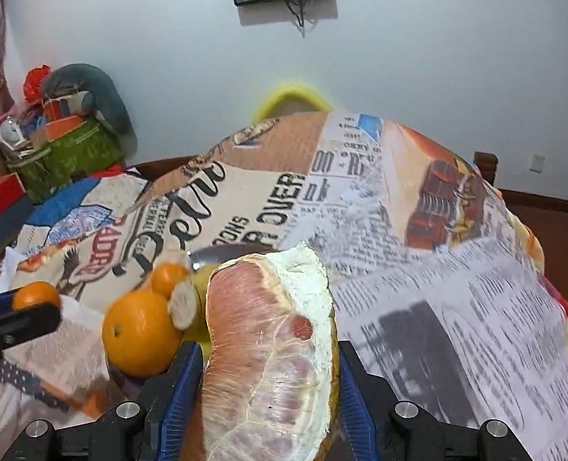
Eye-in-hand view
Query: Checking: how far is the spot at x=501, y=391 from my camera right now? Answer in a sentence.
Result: Looking through the camera, the spot at x=501, y=391 is about 18.6cm away.
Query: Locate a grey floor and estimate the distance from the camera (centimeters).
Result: The camera can't see the grey floor from here.
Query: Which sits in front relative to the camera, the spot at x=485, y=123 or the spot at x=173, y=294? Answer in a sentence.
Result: The nearer to the camera, of the spot at x=485, y=123 and the spot at x=173, y=294, is the spot at x=173, y=294.
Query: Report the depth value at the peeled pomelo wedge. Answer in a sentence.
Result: The depth of the peeled pomelo wedge is 8.9cm.
